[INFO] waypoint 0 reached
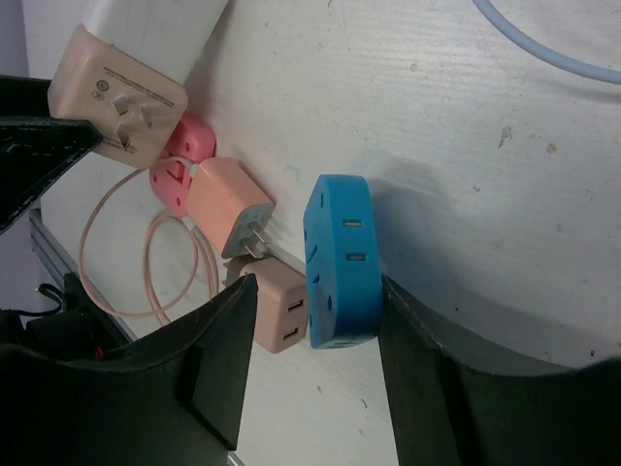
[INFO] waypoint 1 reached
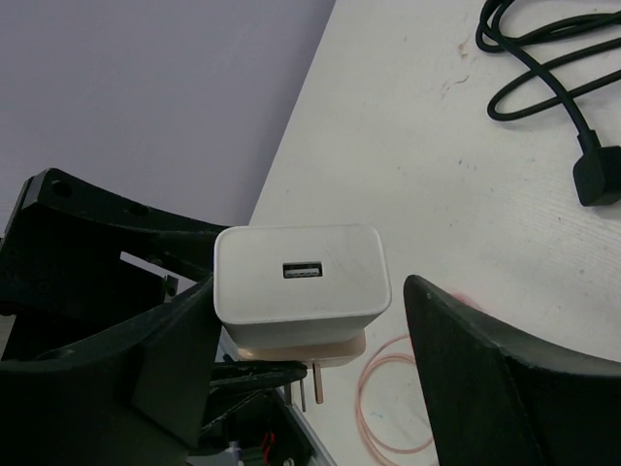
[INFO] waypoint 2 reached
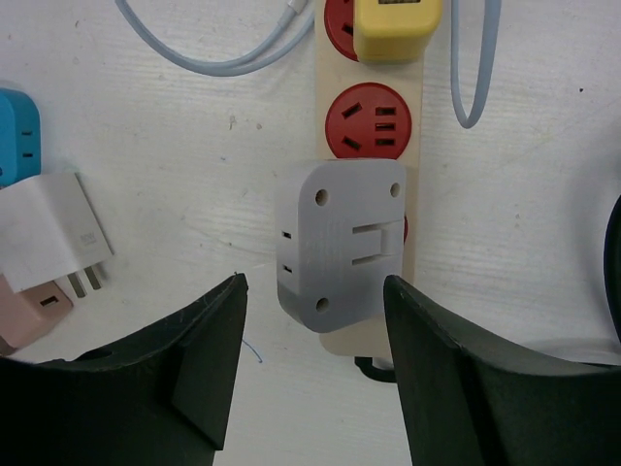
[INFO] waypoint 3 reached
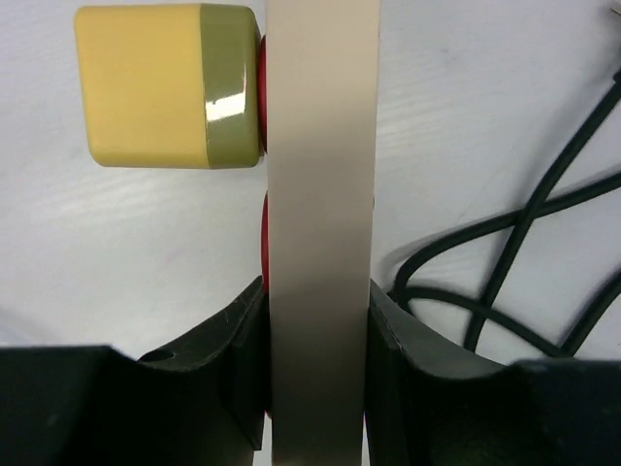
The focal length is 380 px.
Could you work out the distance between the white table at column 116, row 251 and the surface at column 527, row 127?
I'd say 22.5 cm.
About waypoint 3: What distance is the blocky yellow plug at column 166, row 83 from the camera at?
Close to 8.8 cm.
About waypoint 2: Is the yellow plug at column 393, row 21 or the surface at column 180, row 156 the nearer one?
The yellow plug at column 393, row 21 is in front.
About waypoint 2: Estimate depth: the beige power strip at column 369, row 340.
That's 18.7 cm.
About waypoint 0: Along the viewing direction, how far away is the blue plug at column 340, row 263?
12.8 cm from the camera.
